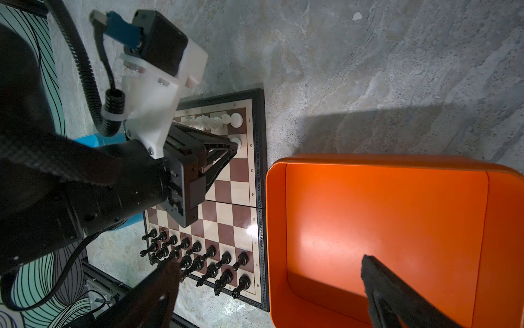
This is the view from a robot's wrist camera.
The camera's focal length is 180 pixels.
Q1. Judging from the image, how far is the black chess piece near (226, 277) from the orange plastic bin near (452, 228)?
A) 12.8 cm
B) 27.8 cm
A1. B

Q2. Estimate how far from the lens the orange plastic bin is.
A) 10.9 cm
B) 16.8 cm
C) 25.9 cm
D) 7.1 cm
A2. B

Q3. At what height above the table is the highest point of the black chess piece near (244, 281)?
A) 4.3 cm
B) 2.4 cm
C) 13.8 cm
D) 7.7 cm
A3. A

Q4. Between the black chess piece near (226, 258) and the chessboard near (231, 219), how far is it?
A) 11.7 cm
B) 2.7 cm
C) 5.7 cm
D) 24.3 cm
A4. C

